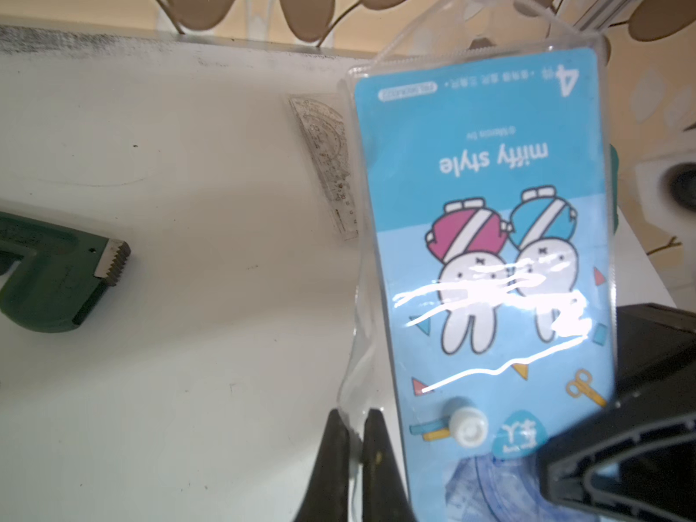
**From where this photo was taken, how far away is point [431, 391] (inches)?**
3.8

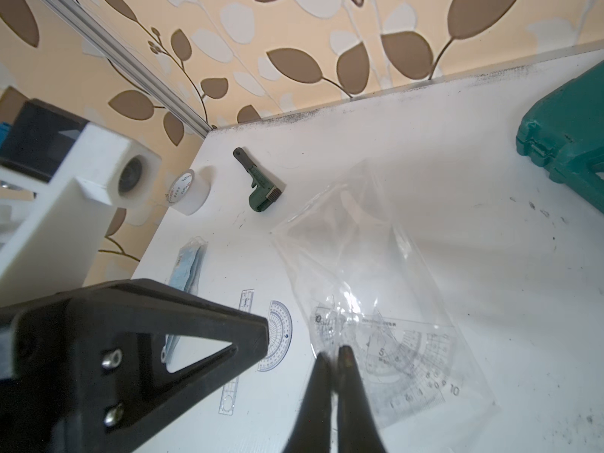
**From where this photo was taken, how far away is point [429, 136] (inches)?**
14.4

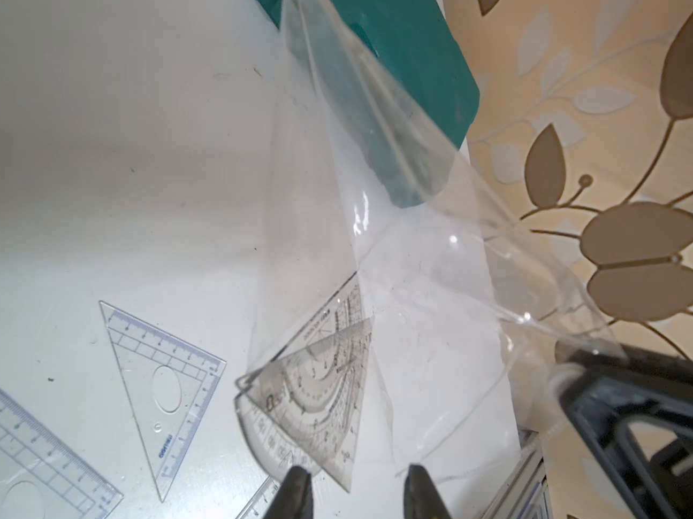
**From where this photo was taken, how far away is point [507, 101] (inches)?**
21.9

